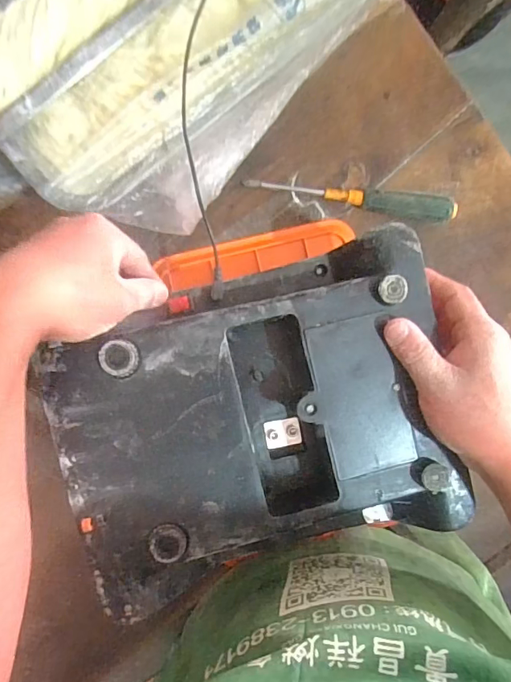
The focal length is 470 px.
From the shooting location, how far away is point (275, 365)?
0.369 metres

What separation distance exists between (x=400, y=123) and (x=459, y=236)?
12.1 centimetres

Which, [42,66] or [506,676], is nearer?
[506,676]

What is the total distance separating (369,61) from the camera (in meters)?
0.457

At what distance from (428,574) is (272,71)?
0.402 metres

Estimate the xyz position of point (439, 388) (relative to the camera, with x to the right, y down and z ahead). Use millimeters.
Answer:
(122, 32, 313)

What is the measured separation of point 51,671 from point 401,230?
19.45 inches

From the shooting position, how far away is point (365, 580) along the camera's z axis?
323 millimetres

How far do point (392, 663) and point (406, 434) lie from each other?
0.146 meters

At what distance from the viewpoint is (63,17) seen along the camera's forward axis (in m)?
0.328

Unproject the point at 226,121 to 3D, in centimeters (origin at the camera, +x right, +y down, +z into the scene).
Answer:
(-2.2, -15.8, 35.3)

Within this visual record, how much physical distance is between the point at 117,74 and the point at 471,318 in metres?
0.313

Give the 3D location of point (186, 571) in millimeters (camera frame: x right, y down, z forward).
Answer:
(-52, 175, 342)

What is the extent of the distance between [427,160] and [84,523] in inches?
17.14

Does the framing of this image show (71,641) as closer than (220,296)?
No

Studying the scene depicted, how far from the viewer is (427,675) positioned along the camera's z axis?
0.811 ft

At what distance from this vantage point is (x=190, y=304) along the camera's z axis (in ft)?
1.204

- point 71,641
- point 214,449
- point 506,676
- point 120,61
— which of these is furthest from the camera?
point 71,641

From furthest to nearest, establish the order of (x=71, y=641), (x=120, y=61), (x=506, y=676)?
(x=71, y=641) → (x=120, y=61) → (x=506, y=676)

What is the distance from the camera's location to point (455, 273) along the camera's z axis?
463 mm

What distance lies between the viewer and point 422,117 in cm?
46.6

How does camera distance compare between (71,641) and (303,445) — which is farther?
(71,641)

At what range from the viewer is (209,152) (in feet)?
1.150
